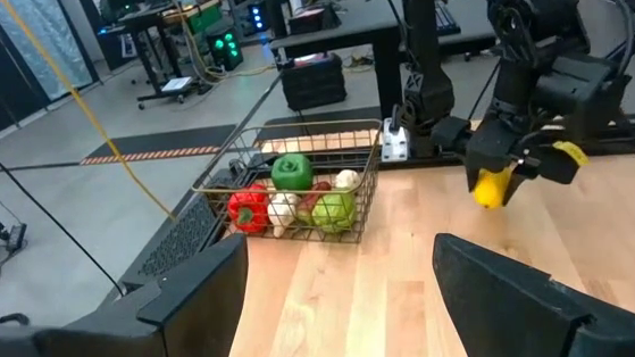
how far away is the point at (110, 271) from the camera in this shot 2.003 metres
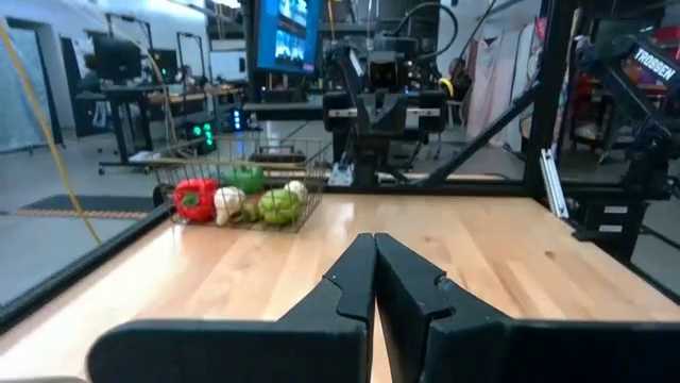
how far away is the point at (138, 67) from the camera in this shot 4.292 metres
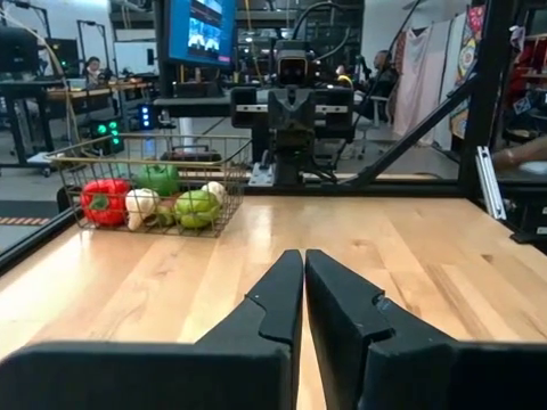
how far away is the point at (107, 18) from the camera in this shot 5.352 metres
